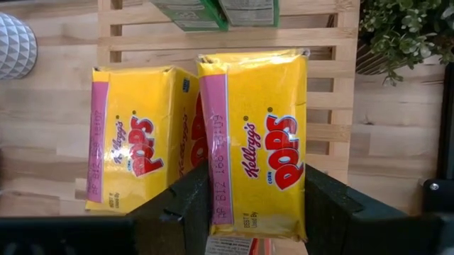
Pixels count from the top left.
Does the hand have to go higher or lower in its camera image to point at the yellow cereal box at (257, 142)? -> up
